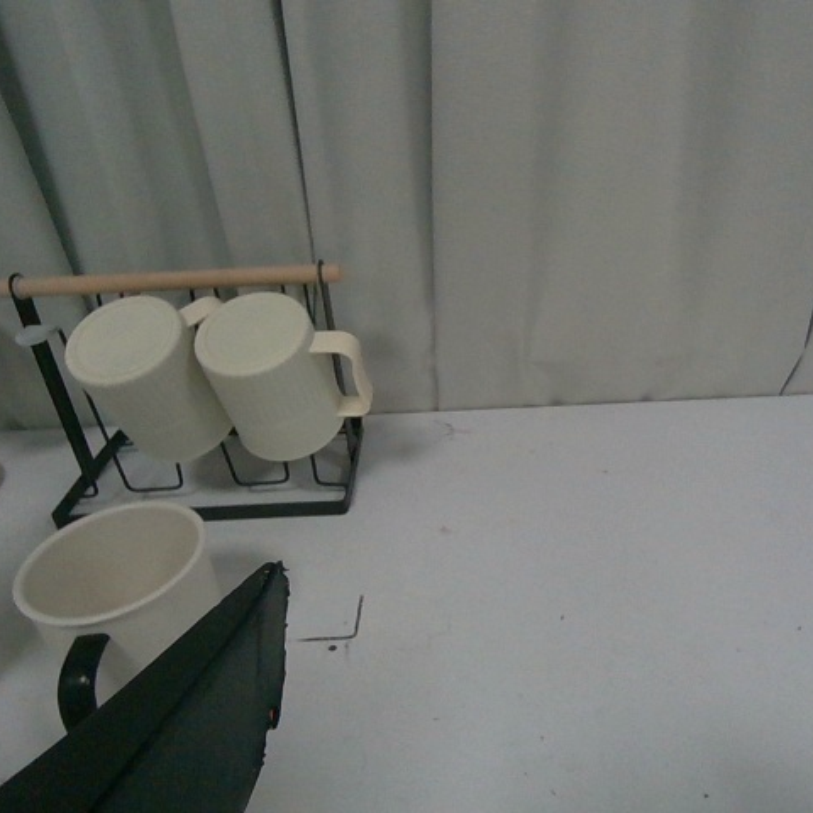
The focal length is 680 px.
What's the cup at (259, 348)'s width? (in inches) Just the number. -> 3.7
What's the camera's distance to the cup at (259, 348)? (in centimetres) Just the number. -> 42.7
